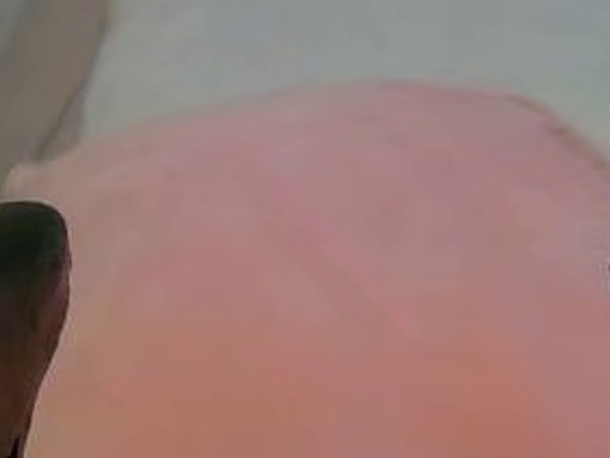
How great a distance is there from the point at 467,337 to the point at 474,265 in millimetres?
32

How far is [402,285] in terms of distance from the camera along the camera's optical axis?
0.240m

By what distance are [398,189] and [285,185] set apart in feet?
0.127

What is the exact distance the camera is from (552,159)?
30.8cm

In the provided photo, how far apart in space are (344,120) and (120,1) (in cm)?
67.2

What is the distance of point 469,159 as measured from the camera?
0.303 meters

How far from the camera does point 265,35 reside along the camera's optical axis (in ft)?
2.638

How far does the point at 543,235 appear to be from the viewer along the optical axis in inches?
10.22

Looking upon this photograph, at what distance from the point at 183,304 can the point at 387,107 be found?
15.0 centimetres

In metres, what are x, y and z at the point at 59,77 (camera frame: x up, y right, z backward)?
(0.126, -0.204, -0.716)

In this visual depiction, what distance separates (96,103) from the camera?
72.0 centimetres

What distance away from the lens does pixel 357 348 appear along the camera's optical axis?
221 millimetres

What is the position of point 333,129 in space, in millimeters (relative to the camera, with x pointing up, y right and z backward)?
(38, 10, -333)

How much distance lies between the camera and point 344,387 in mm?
211

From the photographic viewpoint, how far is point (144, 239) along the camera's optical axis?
0.241 m

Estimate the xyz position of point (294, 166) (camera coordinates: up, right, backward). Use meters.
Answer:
(0.023, -0.004, -0.310)
